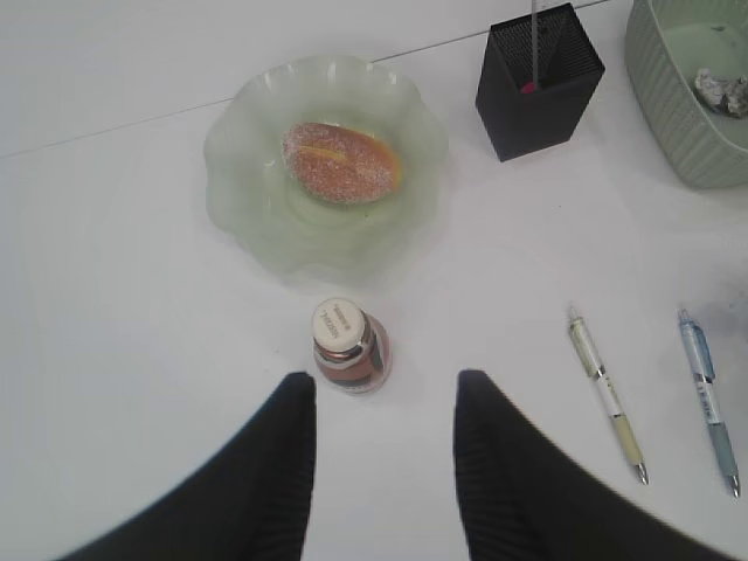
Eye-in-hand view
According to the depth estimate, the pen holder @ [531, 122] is 0.499 m from the camera.
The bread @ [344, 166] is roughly 0.065 m across.
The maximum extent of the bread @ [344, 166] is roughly 0.109 m.
